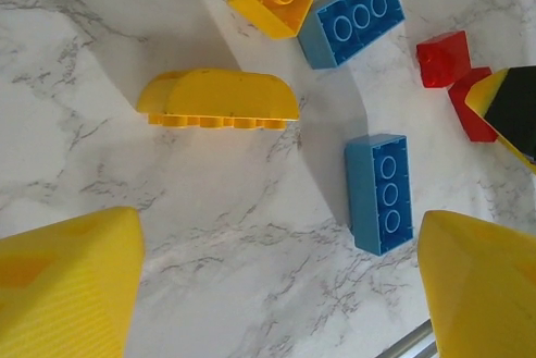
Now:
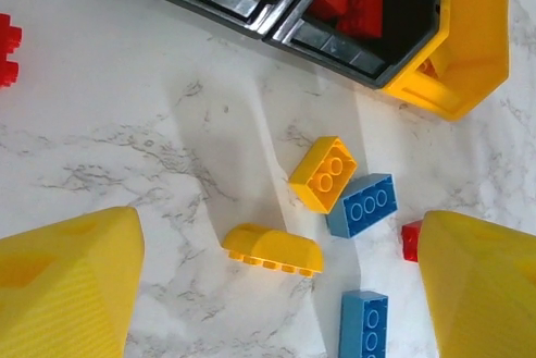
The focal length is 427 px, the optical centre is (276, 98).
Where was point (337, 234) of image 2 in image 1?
[321, 66]
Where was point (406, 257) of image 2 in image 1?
[426, 84]
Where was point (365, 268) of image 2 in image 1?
[372, 105]
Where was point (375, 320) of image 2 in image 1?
[392, 168]
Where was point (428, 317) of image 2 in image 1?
[462, 150]
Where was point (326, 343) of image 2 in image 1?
[332, 206]
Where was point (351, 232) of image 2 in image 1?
[339, 58]
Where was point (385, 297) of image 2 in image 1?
[402, 138]
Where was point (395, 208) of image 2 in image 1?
[401, 17]
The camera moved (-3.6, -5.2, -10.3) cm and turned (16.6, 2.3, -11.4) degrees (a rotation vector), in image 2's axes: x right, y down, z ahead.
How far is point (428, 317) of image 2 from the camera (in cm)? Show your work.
Match in image 1: (462, 150)
Lens distortion: small
Corrected for the turn = (462, 150) rotated by (-16.6, -2.3, 11.4) degrees = (431, 320)
Shift in x = 431 - 428 = 3 px, too small to triangulate
Depth: about 40.9 cm
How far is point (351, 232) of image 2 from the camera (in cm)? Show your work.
Match in image 1: (339, 58)
Lens distortion: small
Corrected for the turn = (339, 58) rotated by (-16.6, -2.3, 11.4) degrees = (317, 194)
Shift in y = 194 - 232 = -38 px
Pixels from centre = 194 - 98 = 96 px
Depth = (focal length * move down - pixels from centre * move ahead) / shift = (427 * (-5.2) - 96 * (-10.3)) / (-38) = (-2220.4 - (-988.8)) / (-38) = -1231.6 / (-38) = 32.4 cm
